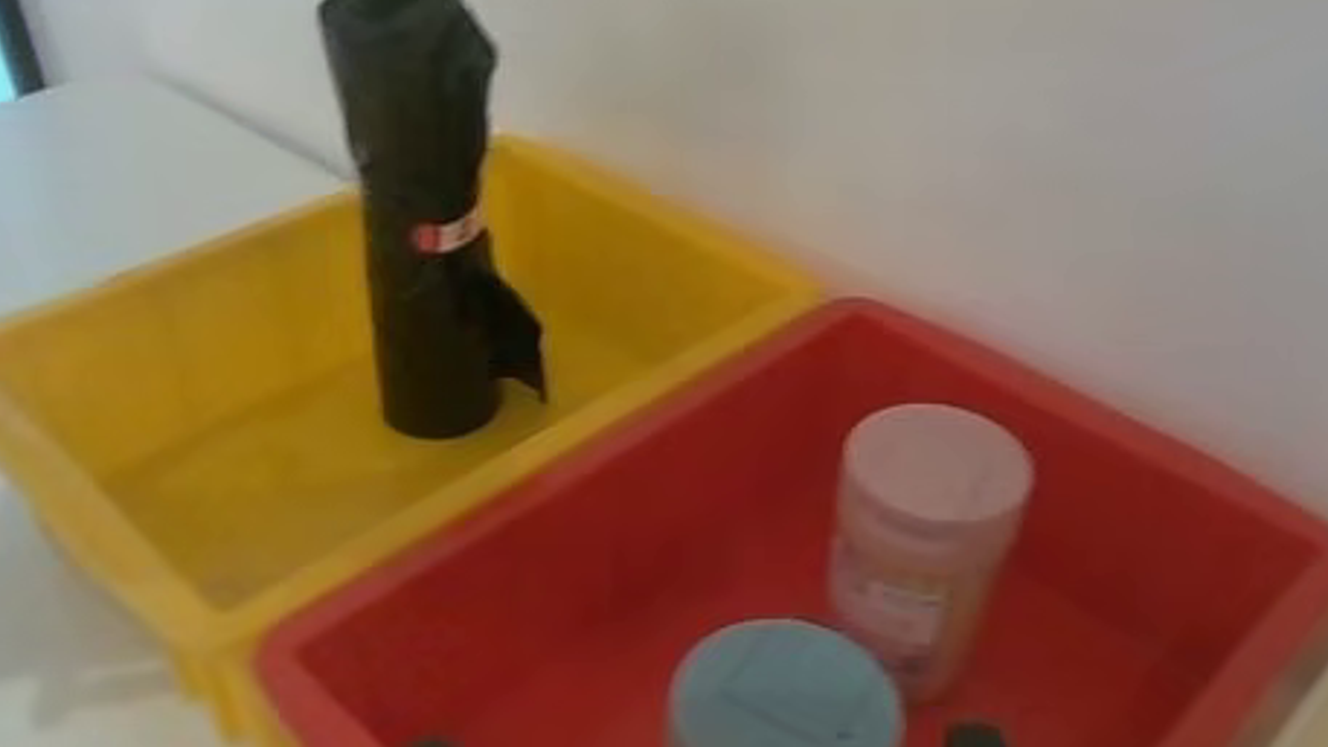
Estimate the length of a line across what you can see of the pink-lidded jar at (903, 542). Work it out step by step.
Real size ≈ 4.4 cm
Edges: (838, 521), (995, 573)
Apparent size = √((995 - 838)² + (573 - 521)²) = 165 px
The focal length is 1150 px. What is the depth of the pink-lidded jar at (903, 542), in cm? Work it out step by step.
Depth = focal length × real size / apparent size = 1150 × 4.4 / 165 = 30.7 cm
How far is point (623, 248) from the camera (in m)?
0.44
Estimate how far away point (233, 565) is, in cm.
38.4
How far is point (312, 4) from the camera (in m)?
0.55
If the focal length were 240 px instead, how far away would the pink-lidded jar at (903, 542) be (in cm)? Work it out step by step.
Depth = focal length × real size / apparent size = 240 × 4.4 / 165 = 6.4 cm
